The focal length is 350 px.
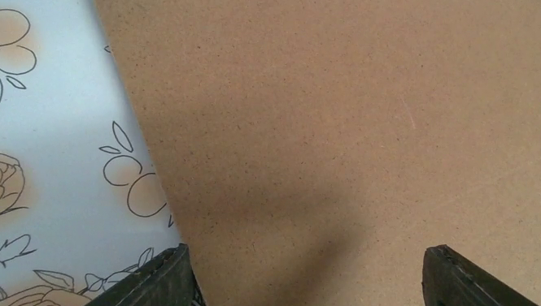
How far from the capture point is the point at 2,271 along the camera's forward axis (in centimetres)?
9.2

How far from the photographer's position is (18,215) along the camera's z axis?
95mm

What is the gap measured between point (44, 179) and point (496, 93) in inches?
6.84

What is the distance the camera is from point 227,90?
0.116 metres

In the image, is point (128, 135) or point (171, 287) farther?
point (128, 135)

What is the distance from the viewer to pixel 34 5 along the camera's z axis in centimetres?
10.5

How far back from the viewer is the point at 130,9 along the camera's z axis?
0.369 ft

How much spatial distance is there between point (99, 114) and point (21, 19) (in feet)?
0.111

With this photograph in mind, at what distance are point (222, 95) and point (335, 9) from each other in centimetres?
5.9

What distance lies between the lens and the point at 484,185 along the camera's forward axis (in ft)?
0.453

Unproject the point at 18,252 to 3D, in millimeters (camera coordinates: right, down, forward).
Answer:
(-62, 25, 94)

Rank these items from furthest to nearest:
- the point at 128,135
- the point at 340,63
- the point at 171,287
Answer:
the point at 340,63 → the point at 128,135 → the point at 171,287

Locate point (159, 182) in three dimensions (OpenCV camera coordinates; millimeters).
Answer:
(-32, 8, 106)

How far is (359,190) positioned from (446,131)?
4.8 centimetres

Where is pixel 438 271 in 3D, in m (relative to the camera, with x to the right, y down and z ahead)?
(0.041, 0.029, 0.083)

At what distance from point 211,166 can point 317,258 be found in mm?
45

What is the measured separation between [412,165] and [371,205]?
0.024 meters

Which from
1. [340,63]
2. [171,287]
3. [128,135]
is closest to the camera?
[171,287]

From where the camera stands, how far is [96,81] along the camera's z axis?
10.6 centimetres

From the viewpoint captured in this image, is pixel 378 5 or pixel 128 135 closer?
pixel 128 135

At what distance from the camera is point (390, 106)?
5.20 inches

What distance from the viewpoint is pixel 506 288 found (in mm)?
63
